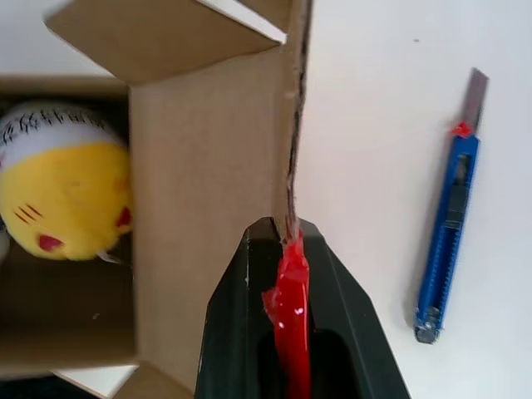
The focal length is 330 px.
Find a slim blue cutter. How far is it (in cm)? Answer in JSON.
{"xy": [450, 219], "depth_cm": 19.8}
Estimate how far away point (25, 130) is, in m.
0.155
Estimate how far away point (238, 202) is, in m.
0.116
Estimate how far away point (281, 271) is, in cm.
6.5
